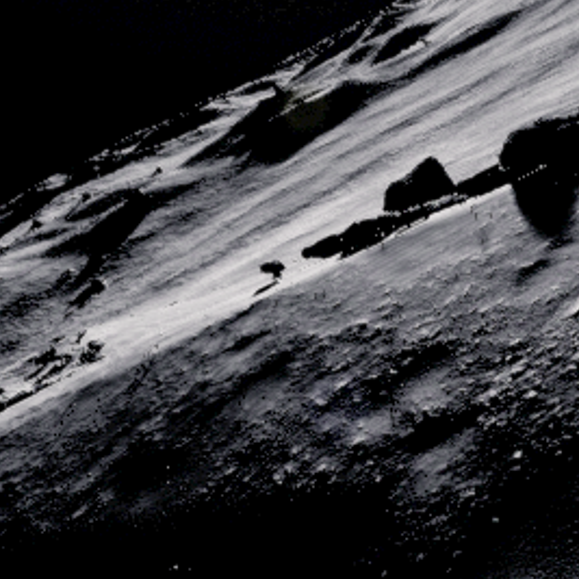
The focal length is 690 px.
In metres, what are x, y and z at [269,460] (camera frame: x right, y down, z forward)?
(-0.16, 1.53, 6.41)

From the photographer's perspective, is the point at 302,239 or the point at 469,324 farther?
the point at 302,239

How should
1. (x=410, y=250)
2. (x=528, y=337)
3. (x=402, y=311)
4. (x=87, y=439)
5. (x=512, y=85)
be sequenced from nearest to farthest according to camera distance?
(x=528, y=337)
(x=402, y=311)
(x=410, y=250)
(x=87, y=439)
(x=512, y=85)

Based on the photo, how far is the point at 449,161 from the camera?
49.4 meters

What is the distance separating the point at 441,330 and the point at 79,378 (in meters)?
9.69

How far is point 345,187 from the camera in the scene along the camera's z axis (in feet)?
220

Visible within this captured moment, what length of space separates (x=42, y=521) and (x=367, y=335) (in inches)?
179

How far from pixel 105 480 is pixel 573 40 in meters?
78.8

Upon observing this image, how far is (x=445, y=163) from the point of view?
49503 millimetres

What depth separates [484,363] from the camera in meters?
5.64

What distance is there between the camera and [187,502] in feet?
22.2

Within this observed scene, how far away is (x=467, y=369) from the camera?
18.7ft

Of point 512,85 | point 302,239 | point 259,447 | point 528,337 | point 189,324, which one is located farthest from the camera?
point 512,85

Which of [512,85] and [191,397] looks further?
[512,85]

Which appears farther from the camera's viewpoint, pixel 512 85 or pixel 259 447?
pixel 512 85

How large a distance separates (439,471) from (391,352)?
1.90m

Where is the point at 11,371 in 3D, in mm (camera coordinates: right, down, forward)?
(-15224, 4437, 39527)

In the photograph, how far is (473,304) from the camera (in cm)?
649

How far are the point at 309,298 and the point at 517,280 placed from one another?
10.6ft

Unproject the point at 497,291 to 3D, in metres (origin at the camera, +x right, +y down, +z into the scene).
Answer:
(1.96, 0.01, 6.44)

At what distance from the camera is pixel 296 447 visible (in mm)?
6307

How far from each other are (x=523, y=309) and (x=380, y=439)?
1682 mm

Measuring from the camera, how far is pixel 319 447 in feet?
19.9
